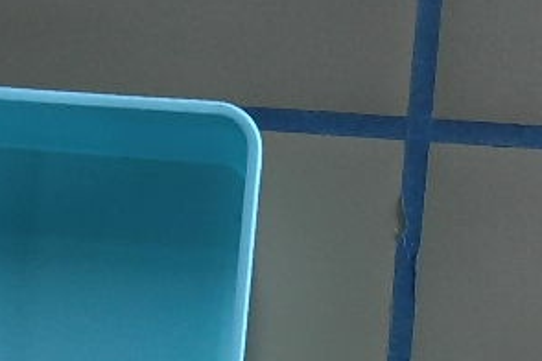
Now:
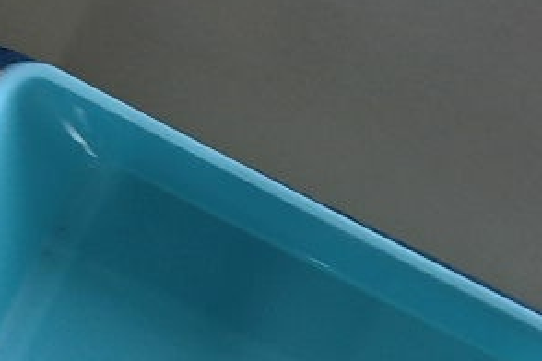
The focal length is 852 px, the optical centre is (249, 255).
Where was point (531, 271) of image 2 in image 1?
[163, 74]
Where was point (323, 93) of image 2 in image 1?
out of view
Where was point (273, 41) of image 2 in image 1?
out of view
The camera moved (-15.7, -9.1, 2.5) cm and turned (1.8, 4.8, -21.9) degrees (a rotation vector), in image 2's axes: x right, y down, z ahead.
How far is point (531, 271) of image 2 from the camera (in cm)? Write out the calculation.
Match in image 1: (163, 74)
Lens distortion: small
Without the rotation = (163, 74) rotated by (-1.8, -4.8, 21.9) degrees = (162, 67)
Shift in x = 162 - 531 = -369 px
Pixels from centre = 162 - 249 = -87 px
Depth = (focal length × move right - pixels from centre × move ahead) / shift = (852 × (-15.7) - (-87) × 2.5) / (-369) = (-13376.4 - (-217.5)) / (-369) = -13158.9 / (-369) = 35.7 cm
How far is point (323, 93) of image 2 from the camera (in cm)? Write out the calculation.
Match in image 1: out of view, so can't triangulate
Estimated depth ≈ 35.7 cm
